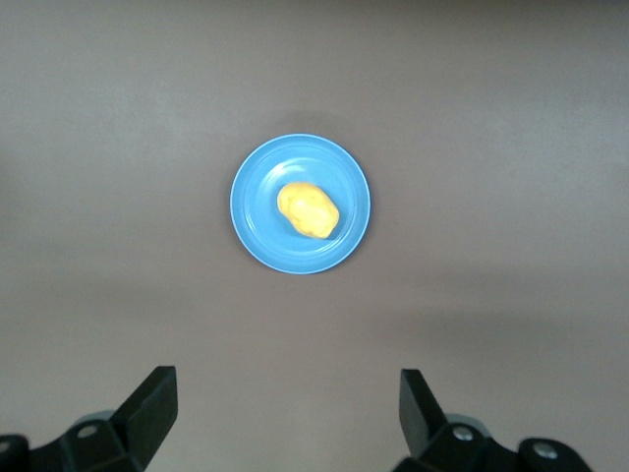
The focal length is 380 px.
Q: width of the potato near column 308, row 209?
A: Approximately 6.1 cm
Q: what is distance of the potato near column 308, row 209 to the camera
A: Approximately 51.5 cm
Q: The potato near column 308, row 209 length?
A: Approximately 9.1 cm
